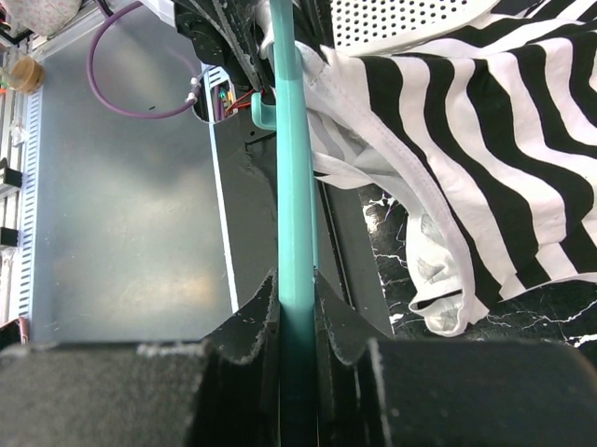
From the look of it, the surface at column 421, row 397 is 0.03 meters from the camera.
Along the camera's viewing axis, the surface at column 171, row 248 is 0.46 meters out.
Relative to the camera, the surface at column 144, row 45 sits at a depth of 0.57 meters.
The camera is separated from the surface at column 121, row 191 by 0.51 meters.
In the real scene, the surface at column 52, row 255 and the surface at column 421, row 397 are separated by 0.64 meters, point to point.
